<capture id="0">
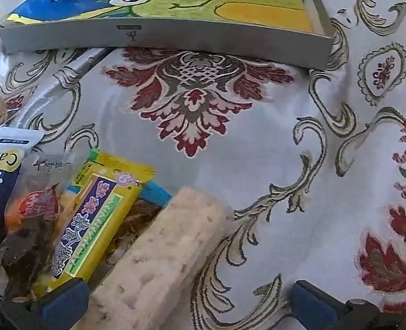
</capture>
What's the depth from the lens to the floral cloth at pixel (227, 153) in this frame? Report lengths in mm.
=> That's 233 millimeters.
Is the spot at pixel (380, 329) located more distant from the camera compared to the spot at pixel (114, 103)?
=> nope
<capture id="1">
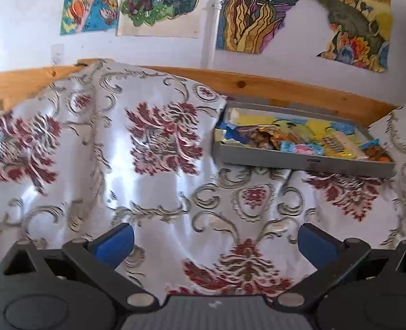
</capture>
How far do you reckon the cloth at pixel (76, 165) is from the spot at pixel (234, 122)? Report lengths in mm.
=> approx 379 millimeters
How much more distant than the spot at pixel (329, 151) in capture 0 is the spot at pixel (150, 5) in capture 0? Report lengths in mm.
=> Depth difference is 130 millimeters.
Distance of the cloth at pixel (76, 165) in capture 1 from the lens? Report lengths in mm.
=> Looks like 350 millimeters.
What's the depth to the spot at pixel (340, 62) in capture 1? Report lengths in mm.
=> 630 millimeters or so.
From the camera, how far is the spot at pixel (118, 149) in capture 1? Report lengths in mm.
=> It's roughly 361 millimeters from the lens.
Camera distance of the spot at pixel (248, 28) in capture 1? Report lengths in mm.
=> That's 643 millimeters.
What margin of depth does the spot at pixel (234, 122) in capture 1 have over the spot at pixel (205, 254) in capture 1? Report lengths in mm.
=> 292 millimeters, approximately.
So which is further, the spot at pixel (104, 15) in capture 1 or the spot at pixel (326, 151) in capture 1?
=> My answer is the spot at pixel (104, 15) in capture 1.
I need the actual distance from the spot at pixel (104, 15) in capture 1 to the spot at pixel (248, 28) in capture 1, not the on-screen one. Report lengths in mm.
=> Best guess: 460 millimeters.
